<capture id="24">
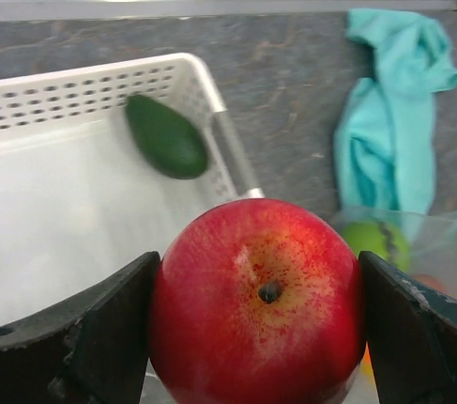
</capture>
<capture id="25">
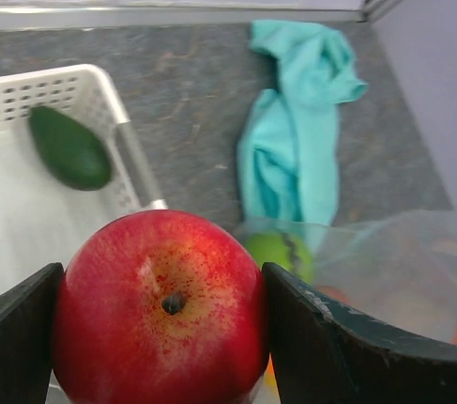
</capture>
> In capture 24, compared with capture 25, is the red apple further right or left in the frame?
Right
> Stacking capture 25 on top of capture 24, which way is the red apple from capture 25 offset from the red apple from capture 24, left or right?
Left
